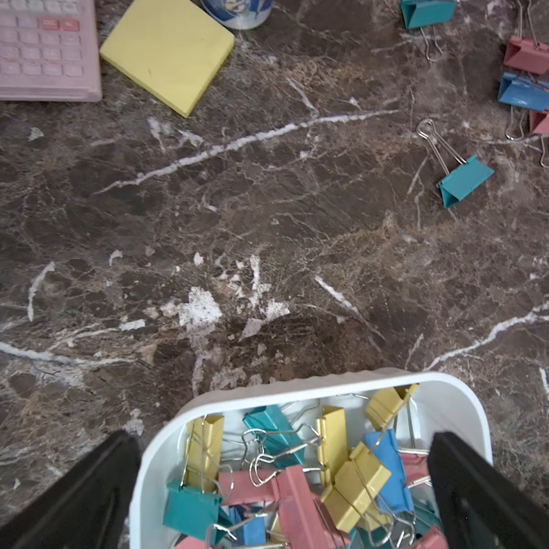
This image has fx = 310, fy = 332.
- Scanning the picture right to left like Arabic text, which would you reach first, the pink calculator or the pink clip located at (x=527, y=53)? Return JSON.
- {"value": "the pink clip"}
- From the camera's view, to sweep the pink calculator away from the gripper, do you sweep to the left? Return JSON.
- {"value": "yes"}
- Does the pink calculator miss out on being the less distant of it and the pink clip located at (x=527, y=53) from the lens? Return JSON.
- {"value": "no"}
- To push the pink clip located at (x=527, y=53) off the nearer of the photo's left and right edges, which side of it do I poke, left or right? Return JSON.
- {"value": "left"}
